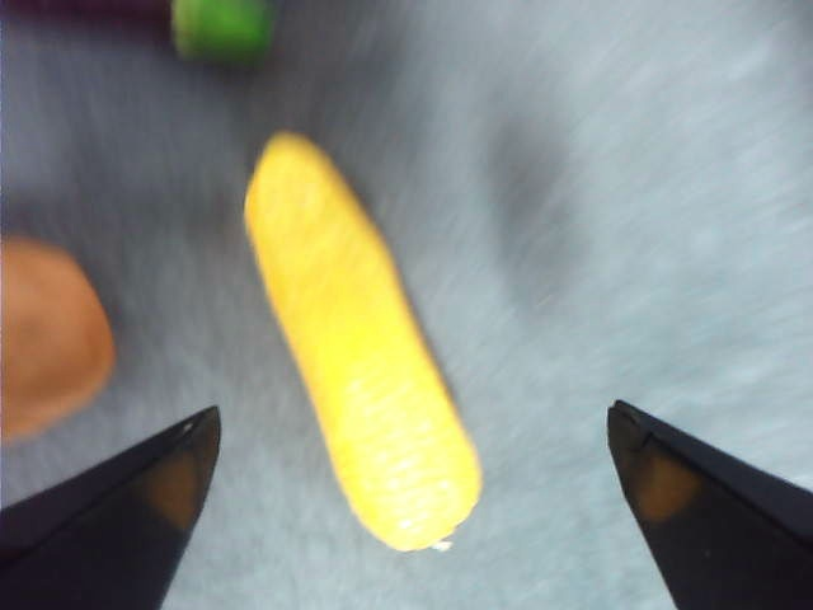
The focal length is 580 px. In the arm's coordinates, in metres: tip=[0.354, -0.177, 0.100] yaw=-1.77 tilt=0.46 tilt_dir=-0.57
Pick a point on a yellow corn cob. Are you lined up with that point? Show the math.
Yellow corn cob: at (362, 343)
Where the gripper would land: (392, 406)
Gap right in the picture ≈ -0.009 m
Gap up in the picture ≈ 0.019 m
Picture right, in the arm's axes = (cos(yaw), sin(yaw)) = (cos(-1.77), sin(-1.77)) = (-0.198, -0.980)
Picture up, in the arm's axes = (-sin(yaw), cos(yaw)) = (0.980, -0.198)
Move = gap right · picture right + gap up · picture up = -0.009 · (-0.198, -0.980) + 0.019 · (0.980, -0.198) = (0.020, 0.005) m
Target = tip + move = (0.354, -0.177) + (0.020, 0.005) = (0.374, -0.172) m
Length of the move = √(0.020² + 0.005²) = 0.021 m
Lined up (within 0.02 m)? 0.021 ≥ 0.02, so no
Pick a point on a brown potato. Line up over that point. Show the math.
Brown potato: at (45, 333)
Where the gripper would land: (392, 406)
Gap right in the picture ≈ -0.090 m
Gap up in the picture ≈ 0.022 m
Picture right, in the arm's axes = (cos(yaw), sin(yaw)) = (cos(-1.77), sin(-1.77)) = (-0.198, -0.980)
Picture up, in the arm's axes = (-sin(yaw), cos(yaw)) = (0.980, -0.198)
Move = gap right · picture right + gap up · picture up = -0.090 · (-0.198, -0.980) + 0.022 · (0.980, -0.198) = (0.039, 0.084) m
Target = tip + move = (0.354, -0.177) + (0.039, 0.084) = (0.393, -0.093) m
Length of the move = √(0.039² + 0.084²) = 0.093 m
Lined up before moving (within 0.02 m)? 0.093 ≥ 0.02, so no
